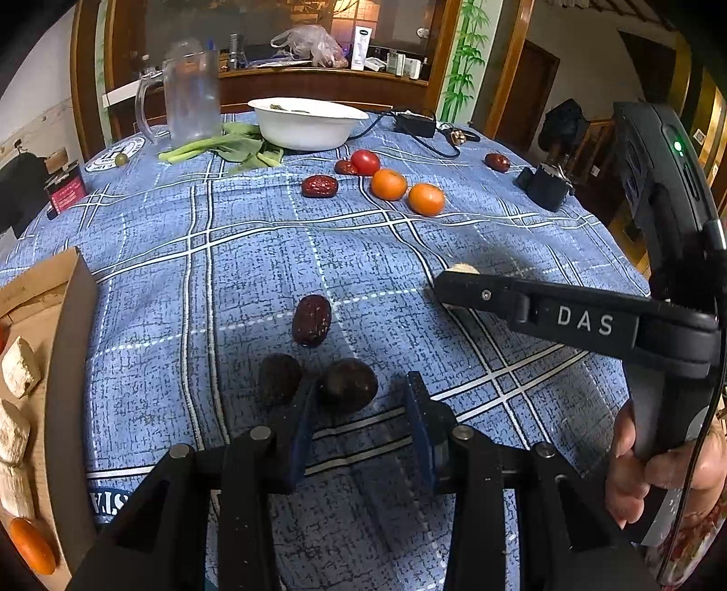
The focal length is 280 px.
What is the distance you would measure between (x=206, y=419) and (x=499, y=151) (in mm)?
611

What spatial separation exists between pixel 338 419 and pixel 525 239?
9.63 inches

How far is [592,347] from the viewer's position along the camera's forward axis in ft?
0.205

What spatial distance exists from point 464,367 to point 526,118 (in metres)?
5.052

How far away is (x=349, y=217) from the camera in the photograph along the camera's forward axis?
0.217 metres

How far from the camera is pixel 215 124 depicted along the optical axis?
28.3cm

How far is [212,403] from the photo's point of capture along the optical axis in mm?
111

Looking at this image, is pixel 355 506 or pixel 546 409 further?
pixel 546 409

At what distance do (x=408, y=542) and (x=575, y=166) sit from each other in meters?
3.411

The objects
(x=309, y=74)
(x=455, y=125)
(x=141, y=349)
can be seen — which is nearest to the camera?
(x=141, y=349)

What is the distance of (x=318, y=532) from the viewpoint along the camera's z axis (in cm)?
8.4

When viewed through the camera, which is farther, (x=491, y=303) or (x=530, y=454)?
(x=491, y=303)

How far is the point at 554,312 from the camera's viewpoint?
0.073 m

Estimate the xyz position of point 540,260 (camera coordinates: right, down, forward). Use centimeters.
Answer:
(16.9, -4.3, 22.4)

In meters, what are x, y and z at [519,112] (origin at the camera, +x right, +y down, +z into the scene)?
(2.505, -3.093, 3.110)

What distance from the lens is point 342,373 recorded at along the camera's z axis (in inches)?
4.55

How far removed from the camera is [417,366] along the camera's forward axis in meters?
0.142

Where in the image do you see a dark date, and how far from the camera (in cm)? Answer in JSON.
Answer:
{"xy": [348, 384], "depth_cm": 11.2}
